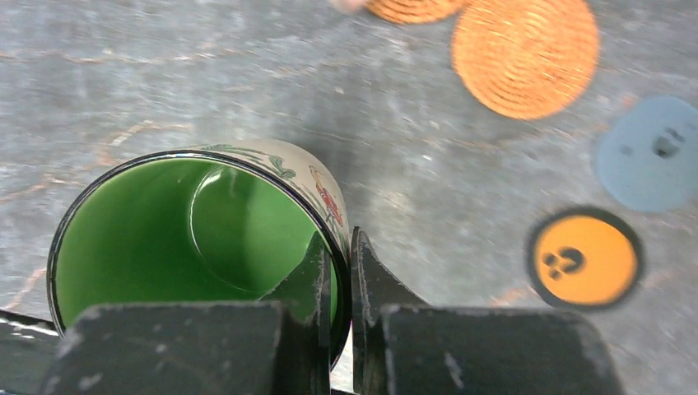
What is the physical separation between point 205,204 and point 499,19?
22.9 centimetres

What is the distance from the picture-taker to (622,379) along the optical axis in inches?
10.93

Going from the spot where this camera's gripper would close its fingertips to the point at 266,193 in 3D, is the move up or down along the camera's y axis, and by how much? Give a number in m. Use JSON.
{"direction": "up", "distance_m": 0.019}

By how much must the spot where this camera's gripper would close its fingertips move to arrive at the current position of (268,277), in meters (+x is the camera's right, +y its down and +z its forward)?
(-0.037, 0.022, 0.027)

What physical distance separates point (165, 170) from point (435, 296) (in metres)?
0.209

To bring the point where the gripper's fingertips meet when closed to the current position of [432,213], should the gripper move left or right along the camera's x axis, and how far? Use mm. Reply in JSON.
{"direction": "right", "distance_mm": 65}

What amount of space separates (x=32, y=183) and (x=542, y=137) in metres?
0.380

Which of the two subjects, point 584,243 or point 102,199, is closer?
point 102,199

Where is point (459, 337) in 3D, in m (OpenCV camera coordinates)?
(0.010, 0.013, 0.033)

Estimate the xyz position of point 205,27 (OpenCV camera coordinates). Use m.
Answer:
(-0.101, -0.122, 0.251)

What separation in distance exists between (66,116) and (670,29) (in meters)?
0.437

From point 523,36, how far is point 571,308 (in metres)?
0.205

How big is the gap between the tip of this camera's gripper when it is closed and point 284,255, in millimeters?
40

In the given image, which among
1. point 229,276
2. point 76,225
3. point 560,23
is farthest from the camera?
point 560,23

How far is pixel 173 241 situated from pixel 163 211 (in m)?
0.016

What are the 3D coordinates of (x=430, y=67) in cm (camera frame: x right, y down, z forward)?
(5.9, -9.3, 25.3)

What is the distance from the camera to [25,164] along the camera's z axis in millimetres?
263

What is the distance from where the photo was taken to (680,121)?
0.837 feet

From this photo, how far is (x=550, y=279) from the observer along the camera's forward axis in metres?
0.268

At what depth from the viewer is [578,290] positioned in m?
0.269

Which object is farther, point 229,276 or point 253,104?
point 253,104

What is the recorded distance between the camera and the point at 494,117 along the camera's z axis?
0.841 feet

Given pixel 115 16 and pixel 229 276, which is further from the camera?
pixel 115 16

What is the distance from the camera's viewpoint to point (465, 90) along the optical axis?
25.4 centimetres

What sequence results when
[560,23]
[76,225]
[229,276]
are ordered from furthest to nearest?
[560,23] → [229,276] → [76,225]

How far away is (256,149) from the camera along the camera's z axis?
5.34 inches

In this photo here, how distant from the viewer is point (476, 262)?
10.55 inches
